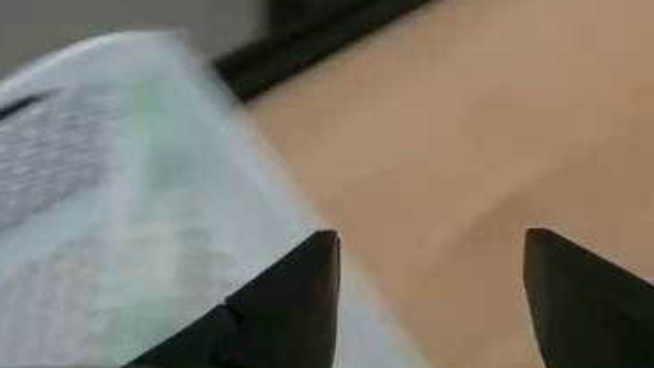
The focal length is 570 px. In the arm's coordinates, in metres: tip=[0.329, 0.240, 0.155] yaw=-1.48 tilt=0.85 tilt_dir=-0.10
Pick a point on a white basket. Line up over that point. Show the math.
White basket: pixel (20, 204)
Going straight down, the gripper lands at: (362, 318)
Gap right in the image ≈ -0.125 m
Gap up in the image ≈ 0.050 m
Image right, in the arm's axes = (cos(yaw), sin(yaw)) = (cos(-1.48), sin(-1.48)) = (0.091, -0.996)
Image up, in the arm's axes = (-sin(yaw), cos(yaw)) = (0.996, 0.091)
Move = gap right × image right + gap up × image up = -0.125 × (0.091, -0.996) + 0.050 × (0.996, 0.091) = (0.038, 0.129) m
Target = tip + move = (0.329, 0.240) + (0.038, 0.129) = (0.367, 0.369) m
Distance to move = √(0.038² + 0.129²) = 0.134 m
Lined up before the move (within 0.02 m)? 0.134 ≥ 0.02, so no
